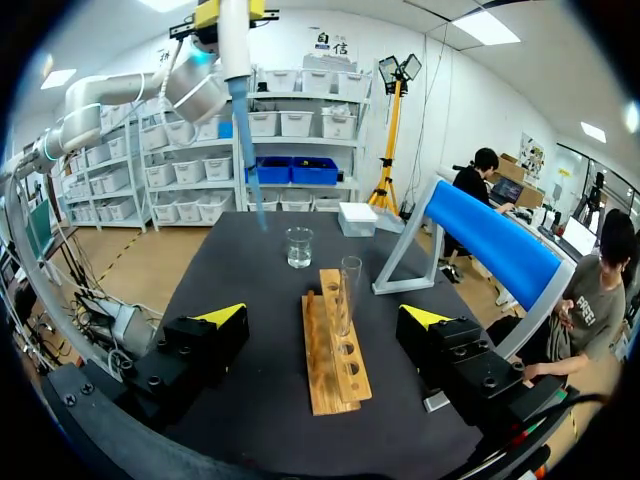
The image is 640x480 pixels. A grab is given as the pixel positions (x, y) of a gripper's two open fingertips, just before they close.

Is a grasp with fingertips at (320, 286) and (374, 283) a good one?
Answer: Yes

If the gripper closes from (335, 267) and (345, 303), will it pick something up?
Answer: Yes

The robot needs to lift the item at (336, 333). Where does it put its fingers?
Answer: [[317, 286], [372, 277]]

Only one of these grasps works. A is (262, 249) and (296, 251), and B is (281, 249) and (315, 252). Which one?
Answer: B

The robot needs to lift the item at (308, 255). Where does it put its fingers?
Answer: [[281, 249], [316, 249]]

